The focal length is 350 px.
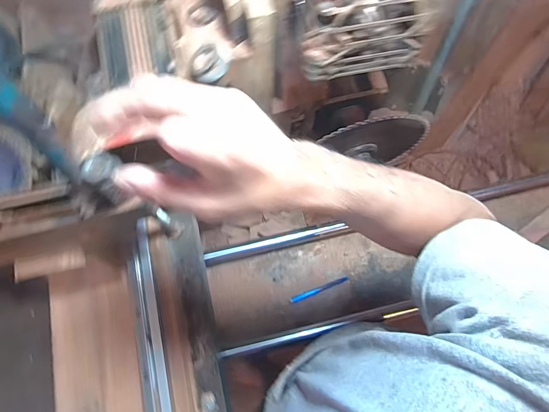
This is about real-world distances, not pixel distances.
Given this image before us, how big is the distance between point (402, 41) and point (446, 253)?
10.42 inches

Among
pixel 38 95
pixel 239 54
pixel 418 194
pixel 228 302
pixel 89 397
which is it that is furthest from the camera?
pixel 38 95

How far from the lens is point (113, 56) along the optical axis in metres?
0.551

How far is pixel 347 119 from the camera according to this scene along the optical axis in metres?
0.782

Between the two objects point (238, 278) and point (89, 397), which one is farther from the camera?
point (238, 278)

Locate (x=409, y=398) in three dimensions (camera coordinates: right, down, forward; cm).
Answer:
(9.6, 13.7, 24.8)

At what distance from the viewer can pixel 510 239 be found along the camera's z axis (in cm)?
30.7

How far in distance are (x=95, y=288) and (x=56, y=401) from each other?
18.6cm

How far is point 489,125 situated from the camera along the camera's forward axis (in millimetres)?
1606

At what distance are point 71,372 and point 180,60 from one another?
547 mm

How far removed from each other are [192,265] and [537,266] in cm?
53.5

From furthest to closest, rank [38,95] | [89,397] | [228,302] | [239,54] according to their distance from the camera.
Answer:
1. [38,95]
2. [228,302]
3. [89,397]
4. [239,54]

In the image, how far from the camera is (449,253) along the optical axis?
12.46 inches

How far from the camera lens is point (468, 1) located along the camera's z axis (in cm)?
114.4

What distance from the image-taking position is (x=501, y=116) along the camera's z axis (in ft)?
5.148

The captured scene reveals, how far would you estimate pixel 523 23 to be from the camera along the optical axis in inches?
45.48

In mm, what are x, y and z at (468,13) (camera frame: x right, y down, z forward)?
(648, -642, 1164)

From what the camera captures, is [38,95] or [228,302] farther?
[38,95]

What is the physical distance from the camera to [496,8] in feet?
3.673

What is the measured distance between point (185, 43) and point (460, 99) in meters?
1.255

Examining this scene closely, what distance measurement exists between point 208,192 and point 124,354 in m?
0.497

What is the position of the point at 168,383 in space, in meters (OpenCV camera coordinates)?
(-0.170, 0.286, 0.559)

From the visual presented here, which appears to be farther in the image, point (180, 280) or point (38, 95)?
point (38, 95)
